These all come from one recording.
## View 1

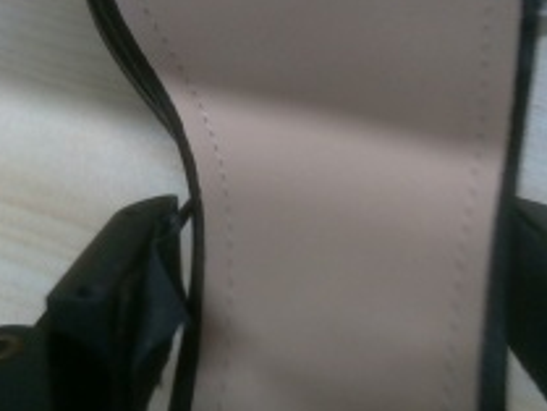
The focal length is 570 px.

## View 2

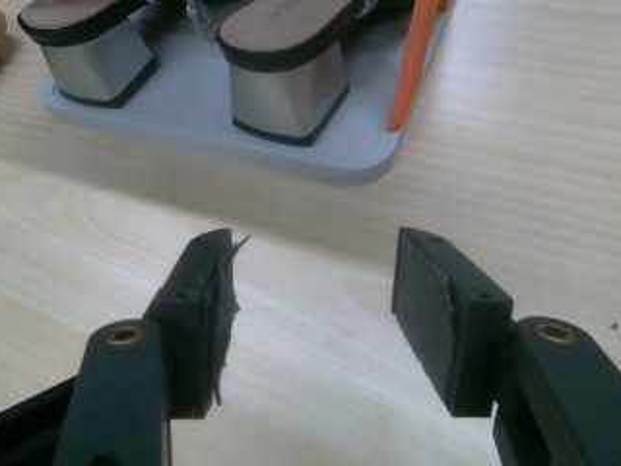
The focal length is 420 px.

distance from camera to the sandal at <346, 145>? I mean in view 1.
10.1cm
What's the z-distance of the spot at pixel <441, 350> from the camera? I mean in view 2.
8.2cm
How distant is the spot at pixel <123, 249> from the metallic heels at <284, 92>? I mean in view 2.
11.1cm
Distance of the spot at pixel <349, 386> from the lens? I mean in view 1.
9.7cm
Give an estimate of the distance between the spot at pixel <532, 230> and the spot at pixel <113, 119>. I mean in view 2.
23.0cm
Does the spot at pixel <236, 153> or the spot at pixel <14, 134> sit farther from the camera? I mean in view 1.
the spot at pixel <14, 134>
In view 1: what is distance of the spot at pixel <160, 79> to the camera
10.5cm
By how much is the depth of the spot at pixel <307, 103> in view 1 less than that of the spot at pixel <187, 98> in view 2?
14.6cm
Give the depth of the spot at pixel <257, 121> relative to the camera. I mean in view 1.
10.2cm
